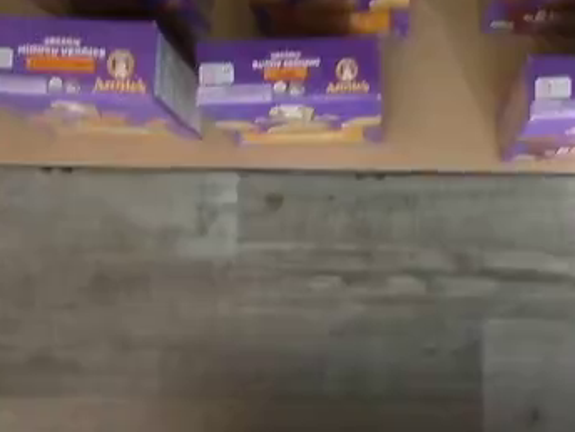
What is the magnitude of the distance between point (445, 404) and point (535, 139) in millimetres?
303

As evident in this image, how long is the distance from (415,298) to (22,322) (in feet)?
1.312

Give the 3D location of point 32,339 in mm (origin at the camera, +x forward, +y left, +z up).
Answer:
(1038, 259, -125)

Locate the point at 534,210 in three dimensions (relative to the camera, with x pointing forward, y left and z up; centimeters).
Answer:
(99.1, -24.5, 0.6)

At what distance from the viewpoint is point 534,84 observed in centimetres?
73.4

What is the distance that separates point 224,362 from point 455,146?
0.316 m

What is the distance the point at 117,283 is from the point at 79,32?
334 mm

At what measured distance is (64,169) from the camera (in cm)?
104.6

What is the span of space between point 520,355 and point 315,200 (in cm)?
25.8

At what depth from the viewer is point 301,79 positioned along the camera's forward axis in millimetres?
750

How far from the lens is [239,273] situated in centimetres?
102.0

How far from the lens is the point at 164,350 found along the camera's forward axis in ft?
3.355

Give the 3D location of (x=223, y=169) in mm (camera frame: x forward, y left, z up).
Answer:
(997, 63, 45)

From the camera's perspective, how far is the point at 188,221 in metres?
1.029

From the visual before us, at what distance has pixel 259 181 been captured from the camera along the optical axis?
1024 millimetres

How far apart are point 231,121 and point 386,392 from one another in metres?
0.336

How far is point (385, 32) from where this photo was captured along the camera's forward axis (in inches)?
36.30

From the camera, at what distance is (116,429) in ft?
3.352

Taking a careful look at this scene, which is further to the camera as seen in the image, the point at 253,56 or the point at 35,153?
the point at 35,153

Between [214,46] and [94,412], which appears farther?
[94,412]
